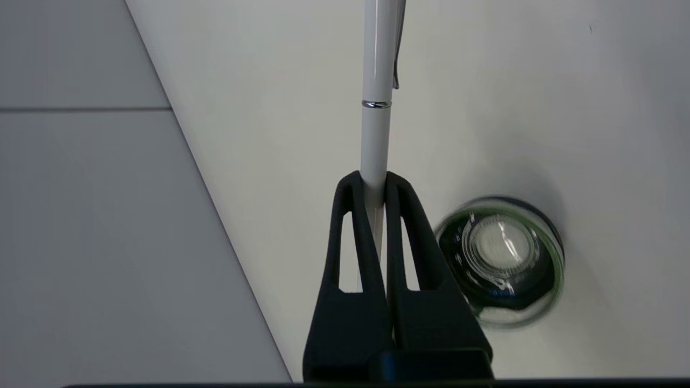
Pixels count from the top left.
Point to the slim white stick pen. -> (375, 130)
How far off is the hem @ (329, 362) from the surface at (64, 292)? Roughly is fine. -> I can't find the hem in this picture.
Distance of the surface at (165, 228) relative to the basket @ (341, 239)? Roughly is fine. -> I can't tell, because I don't see any basket.
